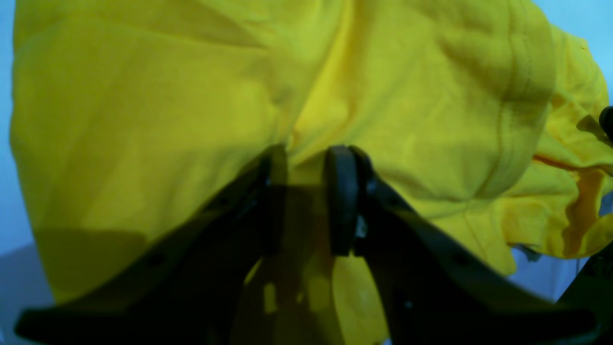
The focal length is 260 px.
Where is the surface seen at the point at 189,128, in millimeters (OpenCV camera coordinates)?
(-48, -18, 102)

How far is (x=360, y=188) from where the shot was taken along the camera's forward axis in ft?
0.29

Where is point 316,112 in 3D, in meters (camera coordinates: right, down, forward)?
(0.002, -0.029, 0.121)

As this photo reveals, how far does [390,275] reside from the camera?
0.267ft

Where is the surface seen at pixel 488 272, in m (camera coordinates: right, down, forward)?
(0.038, 0.021, 0.055)

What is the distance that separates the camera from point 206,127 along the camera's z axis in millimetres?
104

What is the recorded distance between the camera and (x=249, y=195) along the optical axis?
0.282 ft

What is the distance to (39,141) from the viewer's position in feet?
0.29

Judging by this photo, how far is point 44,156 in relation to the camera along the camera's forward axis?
88 mm

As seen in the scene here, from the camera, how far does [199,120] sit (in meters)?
0.10

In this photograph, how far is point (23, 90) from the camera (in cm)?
8.7

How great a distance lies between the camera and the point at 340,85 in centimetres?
12.5
